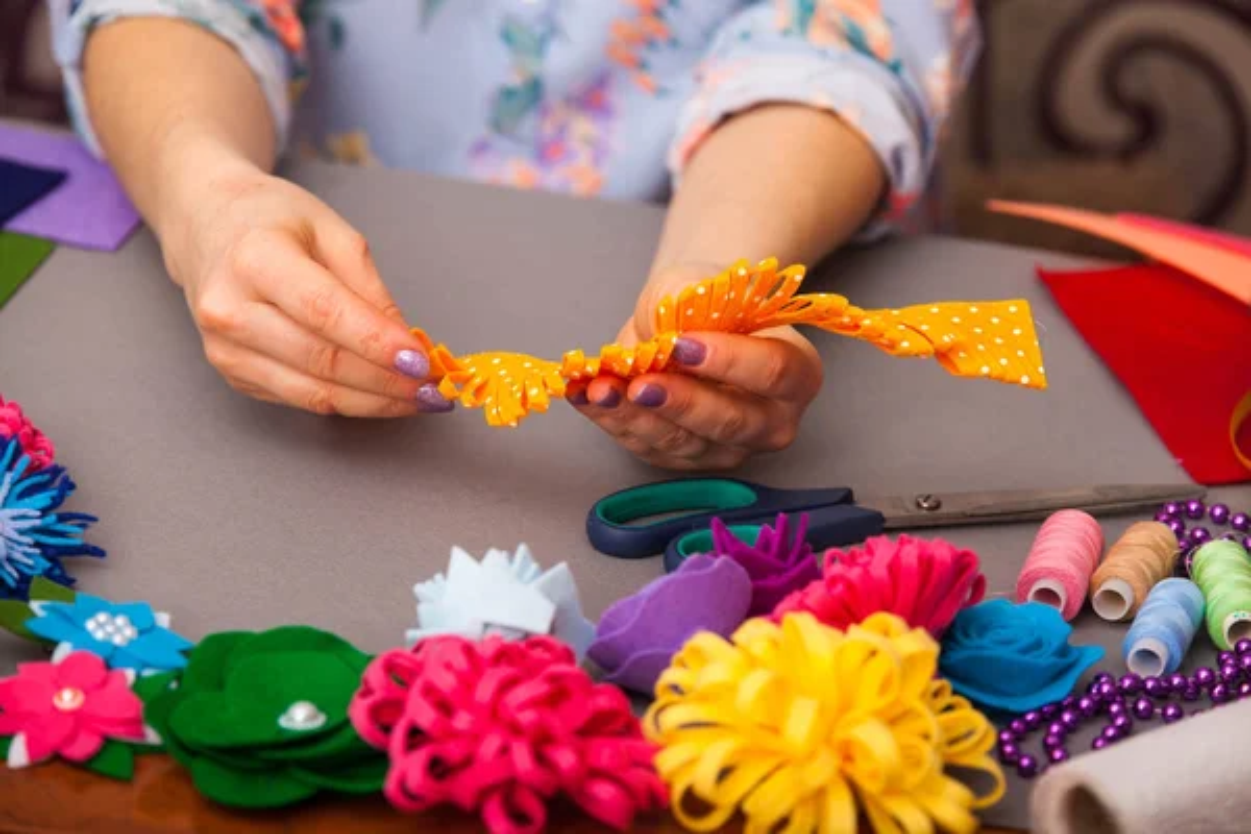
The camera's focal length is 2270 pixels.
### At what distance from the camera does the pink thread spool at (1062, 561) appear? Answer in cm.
76.0 cm.

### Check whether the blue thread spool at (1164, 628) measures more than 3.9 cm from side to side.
No.

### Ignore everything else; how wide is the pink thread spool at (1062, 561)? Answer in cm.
2.3 cm.

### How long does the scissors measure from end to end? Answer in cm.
21.5 cm.

